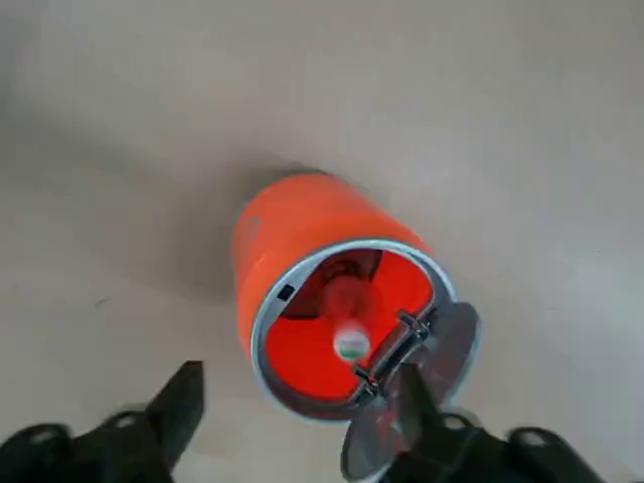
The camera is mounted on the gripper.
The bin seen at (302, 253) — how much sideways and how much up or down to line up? Left 8mm, then up 33mm.
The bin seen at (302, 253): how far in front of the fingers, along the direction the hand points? About 111mm.
